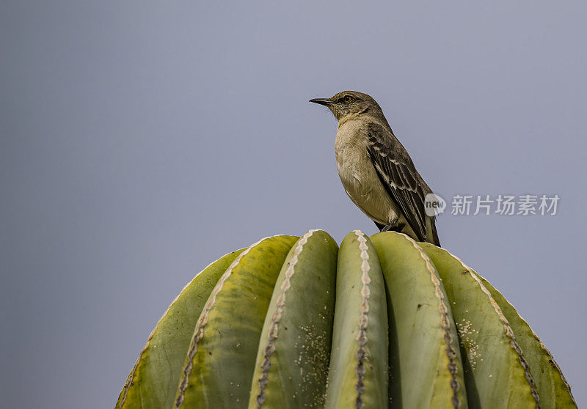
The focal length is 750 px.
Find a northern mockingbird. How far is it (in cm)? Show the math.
Location: (378, 167)
Opposite edges: (337, 94), (420, 240)
Size in the image = sqrt((420 - 337)**2 + (240 - 94)**2) = 168 px
True size ~ 14.5 cm
Distance = focal length * true size / size in the image = 750 * 14.5 / 168 = 64.7 cm
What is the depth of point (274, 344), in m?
0.355
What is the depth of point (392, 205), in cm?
63.6
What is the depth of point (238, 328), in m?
0.375
